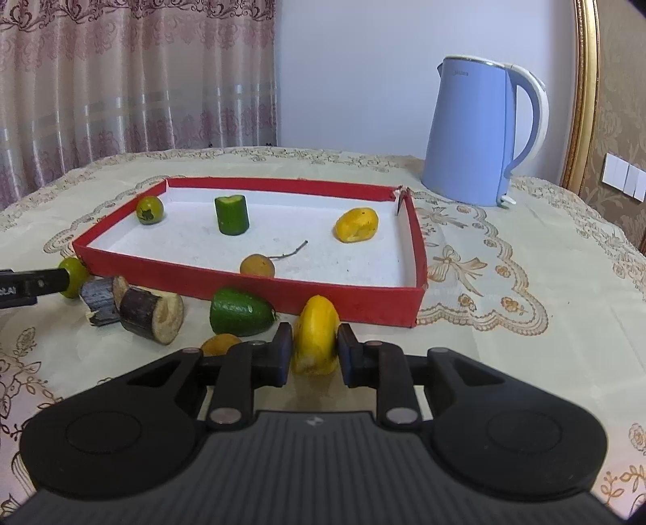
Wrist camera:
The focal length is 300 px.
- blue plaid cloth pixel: Not found.
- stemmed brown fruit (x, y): (257, 265)
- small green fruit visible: Yep.
